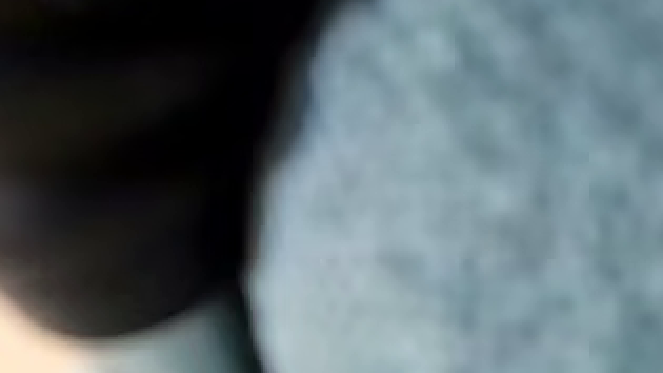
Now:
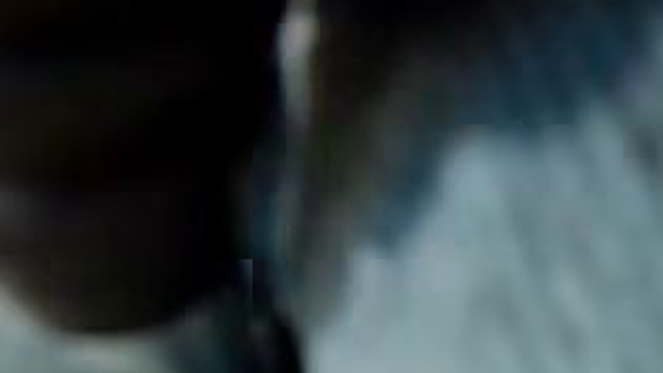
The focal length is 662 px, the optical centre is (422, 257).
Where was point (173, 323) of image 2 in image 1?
on the gripper
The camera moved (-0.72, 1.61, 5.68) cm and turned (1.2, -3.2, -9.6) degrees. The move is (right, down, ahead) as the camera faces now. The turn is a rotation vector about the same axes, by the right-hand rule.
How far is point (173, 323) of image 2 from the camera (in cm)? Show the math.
In image 1: it moves with the camera, so can't triangulate
Estimated depth ≈ 7.8 cm
